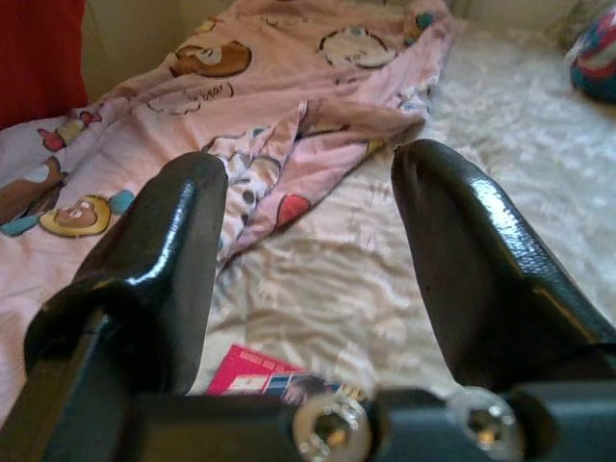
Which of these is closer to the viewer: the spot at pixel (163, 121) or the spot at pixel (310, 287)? the spot at pixel (310, 287)
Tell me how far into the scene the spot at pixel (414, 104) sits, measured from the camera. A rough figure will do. 71 cm
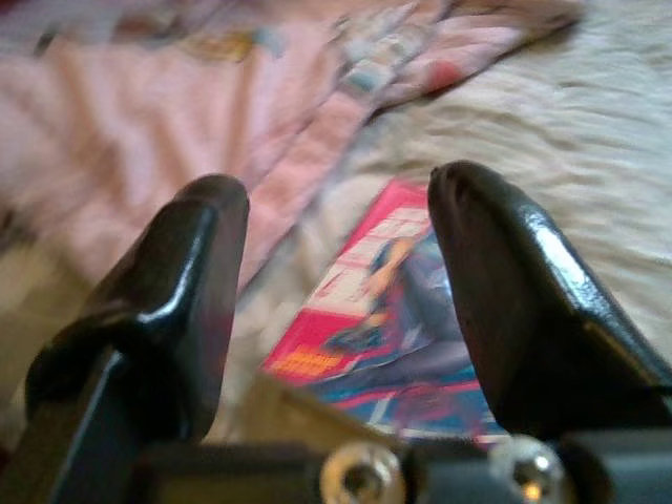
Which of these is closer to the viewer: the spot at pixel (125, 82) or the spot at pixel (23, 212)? the spot at pixel (23, 212)
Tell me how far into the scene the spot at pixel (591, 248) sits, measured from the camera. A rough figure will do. 34 cm
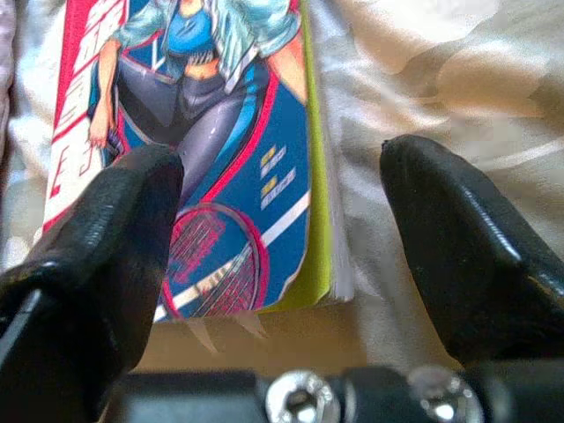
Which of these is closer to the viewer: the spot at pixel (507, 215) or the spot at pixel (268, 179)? the spot at pixel (507, 215)
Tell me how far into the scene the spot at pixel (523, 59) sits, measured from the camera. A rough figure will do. 9 cm
